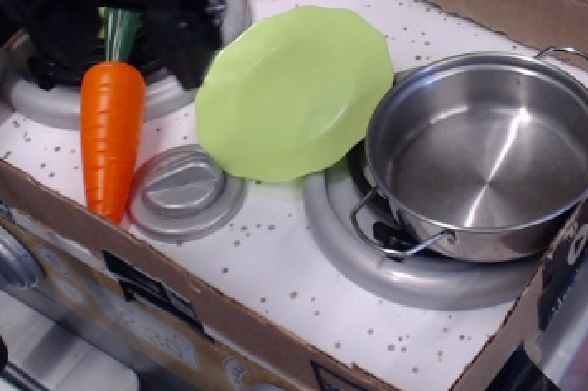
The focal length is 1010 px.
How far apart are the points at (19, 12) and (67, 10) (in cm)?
2.2
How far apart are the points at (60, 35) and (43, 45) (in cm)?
0.8
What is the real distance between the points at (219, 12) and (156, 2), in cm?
2.2
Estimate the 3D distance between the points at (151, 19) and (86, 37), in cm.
7.4
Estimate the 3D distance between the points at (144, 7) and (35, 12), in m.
0.054
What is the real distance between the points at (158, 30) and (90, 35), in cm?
7.2
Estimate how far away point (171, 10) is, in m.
0.354
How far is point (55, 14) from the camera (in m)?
0.396
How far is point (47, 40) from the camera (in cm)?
39.7
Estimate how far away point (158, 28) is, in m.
0.360
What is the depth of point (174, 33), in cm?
36.0
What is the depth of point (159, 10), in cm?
35.5
